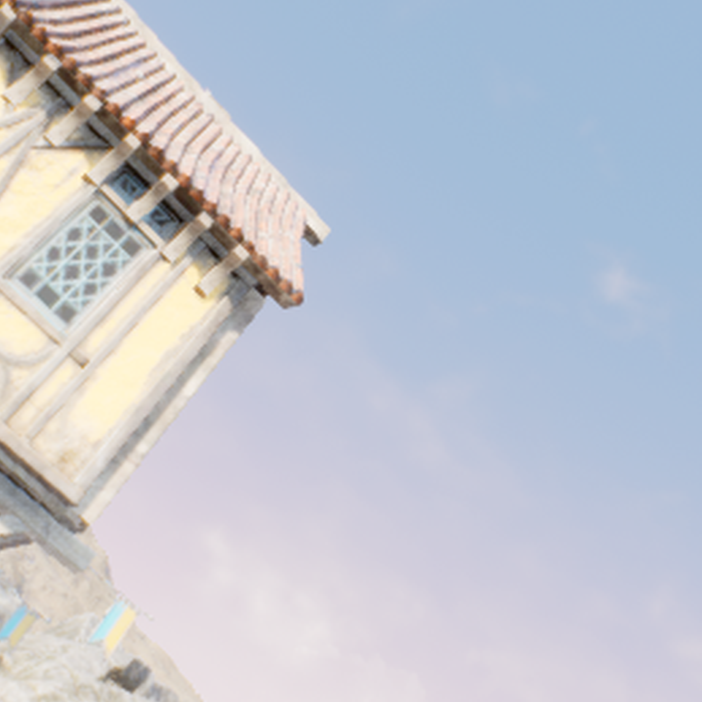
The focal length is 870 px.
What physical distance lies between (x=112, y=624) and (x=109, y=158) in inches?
173

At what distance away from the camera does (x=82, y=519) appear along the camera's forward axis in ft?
25.8

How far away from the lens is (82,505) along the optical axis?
7.86 metres

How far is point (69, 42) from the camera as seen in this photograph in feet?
30.0

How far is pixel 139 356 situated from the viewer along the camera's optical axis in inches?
331

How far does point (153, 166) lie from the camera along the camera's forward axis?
866cm

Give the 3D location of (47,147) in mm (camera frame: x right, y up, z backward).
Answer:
(-2881, 1986, -8244)

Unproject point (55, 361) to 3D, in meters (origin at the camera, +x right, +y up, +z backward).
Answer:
(-2.61, -0.04, -7.85)

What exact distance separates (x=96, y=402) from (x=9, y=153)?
8.04 feet

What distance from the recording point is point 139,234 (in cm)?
868

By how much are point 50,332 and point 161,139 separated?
2440 millimetres

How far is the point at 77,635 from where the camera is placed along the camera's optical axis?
50719 mm

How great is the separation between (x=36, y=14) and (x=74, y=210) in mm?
1961

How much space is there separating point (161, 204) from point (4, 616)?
43.4 meters

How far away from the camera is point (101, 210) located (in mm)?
8484

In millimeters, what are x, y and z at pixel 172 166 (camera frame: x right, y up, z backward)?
(-1763, 1879, -8556)

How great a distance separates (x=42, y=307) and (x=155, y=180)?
1.84m

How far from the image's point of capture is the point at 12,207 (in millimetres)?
7950
